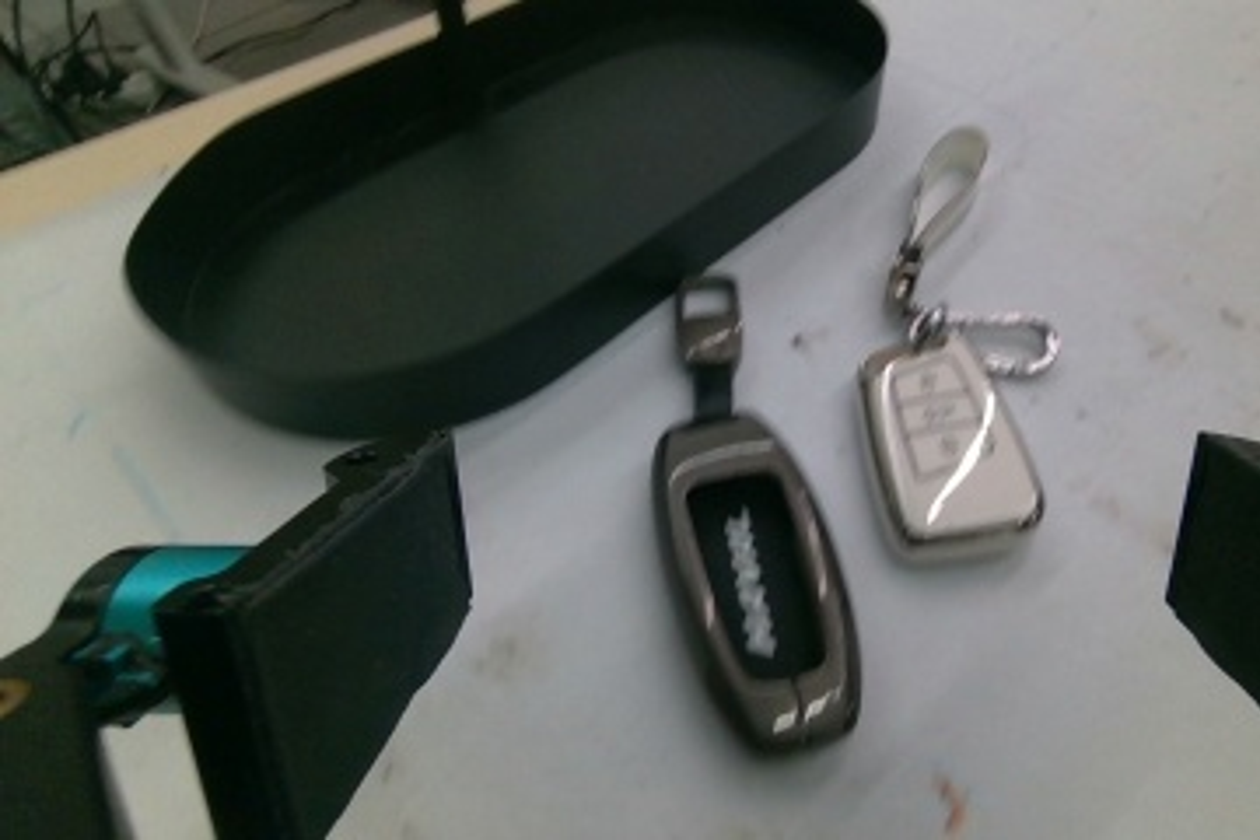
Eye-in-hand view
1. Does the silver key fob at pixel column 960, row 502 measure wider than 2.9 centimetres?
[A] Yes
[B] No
A
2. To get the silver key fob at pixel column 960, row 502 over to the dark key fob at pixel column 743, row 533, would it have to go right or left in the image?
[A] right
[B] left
B
